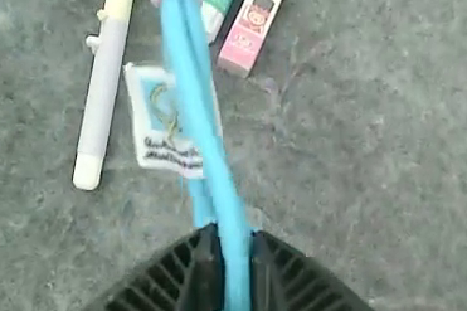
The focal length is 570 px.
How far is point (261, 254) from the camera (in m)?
0.127
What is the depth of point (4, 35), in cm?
26.1
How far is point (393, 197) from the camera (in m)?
0.281
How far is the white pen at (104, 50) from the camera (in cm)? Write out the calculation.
Real size ~ 1.5 cm
Opposite edges: (91, 48), (122, 54)
Size in pixels = sqrt((122 - 91)**2 + (54 - 48)**2) = 32 px
Depth = focal length * real size / size in pixels = 570 * 1.5 / 32 = 26.7 cm
